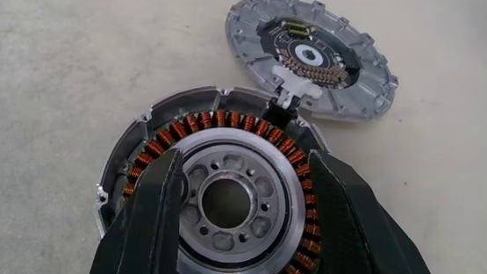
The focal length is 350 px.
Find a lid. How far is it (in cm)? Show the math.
Location: (361, 90)
Edge pixels: (228, 12), (393, 99)
Apparent size = √((393 − 228)² + (99 − 12)²) = 187 px
Physical size ≈ 7.9 cm
Distance = focal length × physical size ÷ apparent size = 350 × 7.9 ÷ 187 = 14.8 cm
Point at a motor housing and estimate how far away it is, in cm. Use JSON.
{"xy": [137, 129], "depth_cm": 11.4}
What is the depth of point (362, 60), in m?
0.158
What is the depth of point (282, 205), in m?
0.109
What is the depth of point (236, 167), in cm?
11.7
